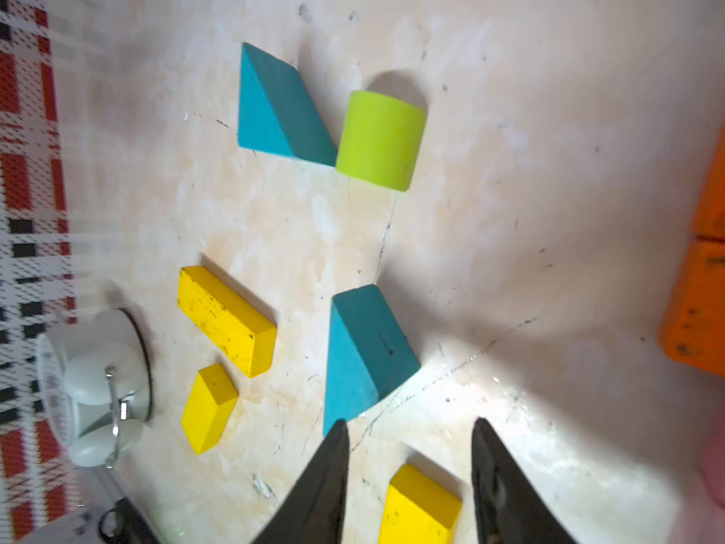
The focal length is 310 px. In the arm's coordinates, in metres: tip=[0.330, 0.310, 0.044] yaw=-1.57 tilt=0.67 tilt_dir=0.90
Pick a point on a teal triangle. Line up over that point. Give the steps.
Teal triangle: pixel (365, 353)
Going straight down, the gripper lands at: (451, 395)
Offset right in the image ~ -0.022 m
Offset up in the image ~ 0.020 m
Image right, in the arm's axes = (cos(yaw), sin(yaw)) = (cos(-1.57), sin(-1.57)) = (0.001, -1.000)
Image up, in the arm's axes = (-sin(yaw), cos(yaw)) = (1.000, 0.001)
Move = offset right * image right + offset up * image up = -0.022 * (0.001, -1.000) + 0.020 * (1.000, 0.001) = (0.020, 0.022) m
New position = tip + move = (0.330, 0.310) + (0.020, 0.022) = (0.350, 0.332) m
Length of the move = sqrt(0.020**2 + 0.022**2) = 0.030 m
Lined up before the move (within 0.02 m)? 0.030 >= 0.02, so no
